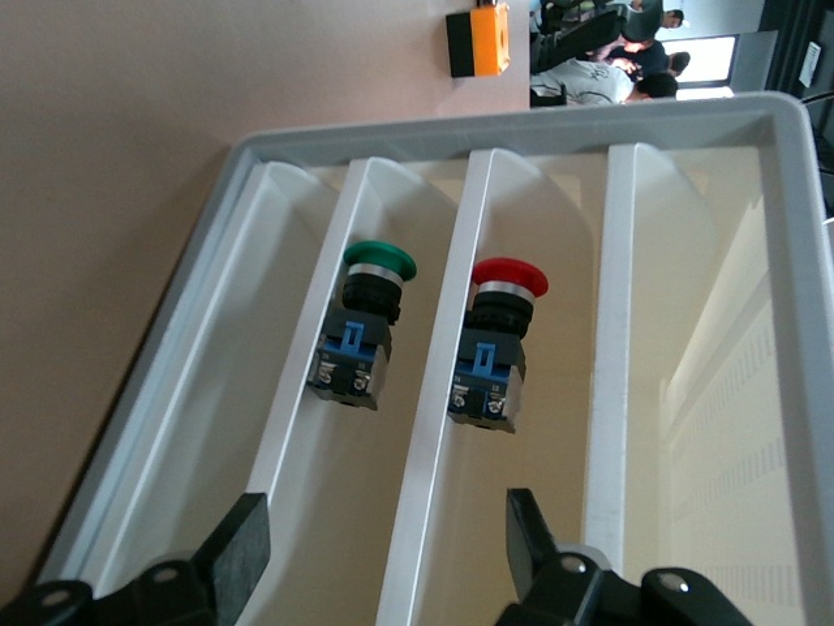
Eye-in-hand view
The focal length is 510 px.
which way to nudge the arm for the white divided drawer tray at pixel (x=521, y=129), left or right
right
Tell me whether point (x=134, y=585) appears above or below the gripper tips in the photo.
Below.
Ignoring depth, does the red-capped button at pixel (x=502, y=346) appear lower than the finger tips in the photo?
No.
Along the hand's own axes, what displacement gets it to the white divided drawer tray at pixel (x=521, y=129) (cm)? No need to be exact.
6 right, then 14 up, then 9 forward
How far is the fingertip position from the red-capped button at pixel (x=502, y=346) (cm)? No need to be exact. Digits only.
8
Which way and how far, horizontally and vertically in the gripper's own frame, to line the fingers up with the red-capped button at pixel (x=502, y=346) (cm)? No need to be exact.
4 right, then 5 up
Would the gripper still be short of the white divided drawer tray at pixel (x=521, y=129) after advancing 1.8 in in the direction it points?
Yes.
